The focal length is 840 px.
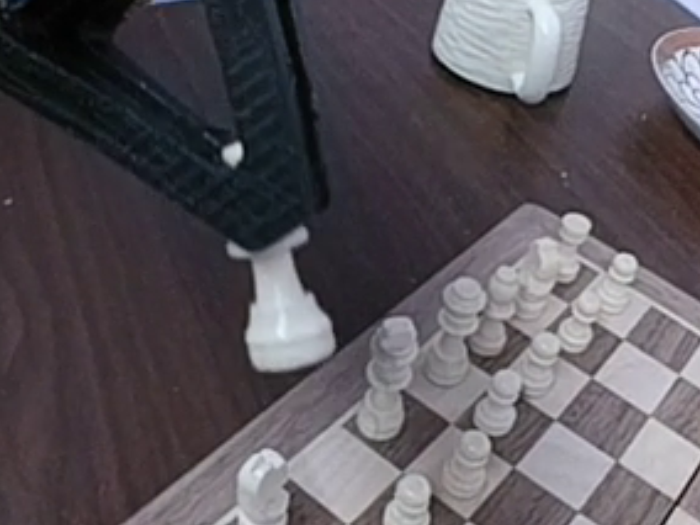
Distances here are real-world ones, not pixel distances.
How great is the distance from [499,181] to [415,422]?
7.96 inches

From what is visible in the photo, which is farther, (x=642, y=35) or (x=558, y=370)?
(x=642, y=35)

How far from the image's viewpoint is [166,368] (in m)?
0.353

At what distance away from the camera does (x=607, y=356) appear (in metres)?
0.349

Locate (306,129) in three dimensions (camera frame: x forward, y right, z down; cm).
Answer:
(14.4, -0.7, -2.3)

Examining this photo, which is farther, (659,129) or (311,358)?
(659,129)

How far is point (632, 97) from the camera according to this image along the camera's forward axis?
0.572 m

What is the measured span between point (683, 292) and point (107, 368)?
295mm

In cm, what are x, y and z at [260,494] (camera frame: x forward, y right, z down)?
(25.0, -2.8, 7.1)

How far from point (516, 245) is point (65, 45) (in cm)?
28.5

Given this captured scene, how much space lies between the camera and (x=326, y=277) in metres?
0.402

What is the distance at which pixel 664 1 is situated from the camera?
72.5cm

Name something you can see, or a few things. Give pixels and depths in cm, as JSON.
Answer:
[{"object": "ribbed cup", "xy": [513, 13], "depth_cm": 50.5}]

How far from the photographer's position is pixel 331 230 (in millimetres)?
429

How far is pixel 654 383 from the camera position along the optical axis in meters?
0.339

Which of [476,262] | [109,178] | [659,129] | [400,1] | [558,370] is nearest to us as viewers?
[558,370]

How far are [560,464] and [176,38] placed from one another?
39.9 cm

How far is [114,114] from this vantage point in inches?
5.59
